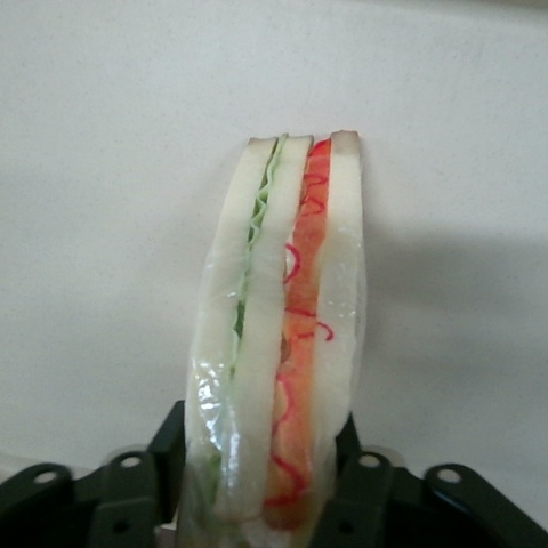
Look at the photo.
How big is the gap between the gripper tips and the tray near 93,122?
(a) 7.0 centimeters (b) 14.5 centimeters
(b) 14.5 centimeters
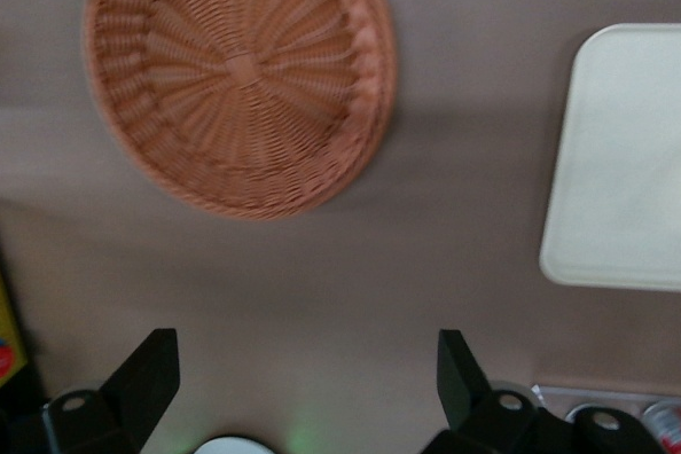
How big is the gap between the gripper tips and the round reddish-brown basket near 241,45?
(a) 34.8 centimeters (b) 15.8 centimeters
(a) 34.8 centimeters
